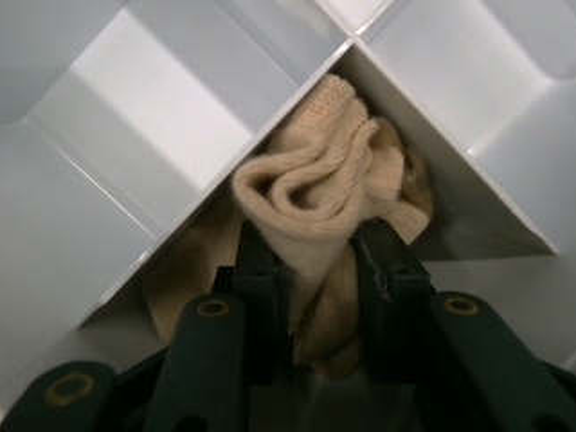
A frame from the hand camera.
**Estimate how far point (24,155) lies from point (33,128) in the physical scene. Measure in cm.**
1.3 centimeters

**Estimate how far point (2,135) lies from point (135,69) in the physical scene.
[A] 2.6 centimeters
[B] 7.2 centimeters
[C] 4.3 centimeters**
C

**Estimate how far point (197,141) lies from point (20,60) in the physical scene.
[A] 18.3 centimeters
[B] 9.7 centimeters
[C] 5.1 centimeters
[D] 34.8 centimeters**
C

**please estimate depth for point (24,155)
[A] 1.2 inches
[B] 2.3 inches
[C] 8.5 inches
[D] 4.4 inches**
D

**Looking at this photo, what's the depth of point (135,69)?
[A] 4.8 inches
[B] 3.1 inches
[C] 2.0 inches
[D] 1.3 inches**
A

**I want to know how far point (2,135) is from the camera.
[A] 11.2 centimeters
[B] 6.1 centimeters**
A

